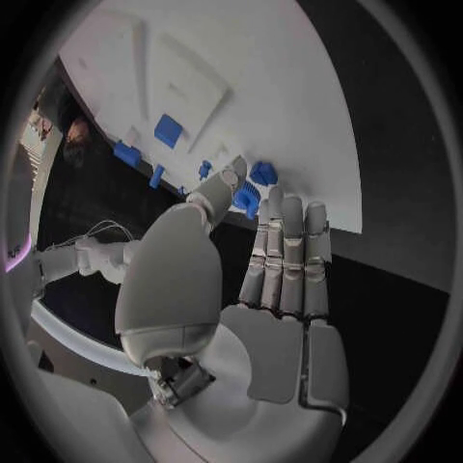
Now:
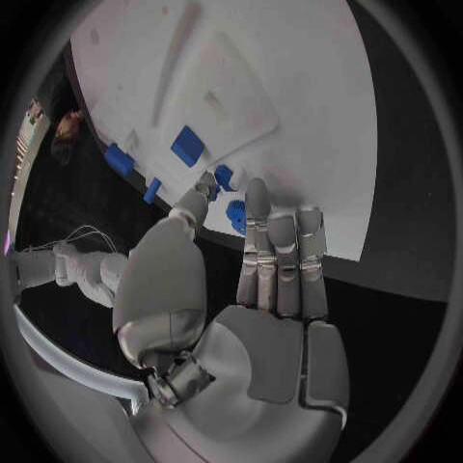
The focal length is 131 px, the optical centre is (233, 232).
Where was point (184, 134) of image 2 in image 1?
[162, 121]
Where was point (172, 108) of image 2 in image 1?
[152, 103]
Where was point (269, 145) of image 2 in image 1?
[231, 113]
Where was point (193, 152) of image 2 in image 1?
[172, 135]
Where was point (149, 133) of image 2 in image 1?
[145, 126]
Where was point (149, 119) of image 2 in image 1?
[140, 114]
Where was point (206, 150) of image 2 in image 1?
[184, 132]
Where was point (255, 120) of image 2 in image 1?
[207, 94]
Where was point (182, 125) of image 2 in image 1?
[161, 114]
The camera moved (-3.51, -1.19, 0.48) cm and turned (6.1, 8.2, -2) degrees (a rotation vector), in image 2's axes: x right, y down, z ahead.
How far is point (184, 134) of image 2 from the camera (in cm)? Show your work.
In image 1: (162, 121)
Lens distortion: too large to triangulate
Estimated depth ≈ 8.3 cm
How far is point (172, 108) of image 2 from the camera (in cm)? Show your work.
In image 1: (152, 103)
Lens distortion: too large to triangulate
Estimated depth ≈ 7.7 cm
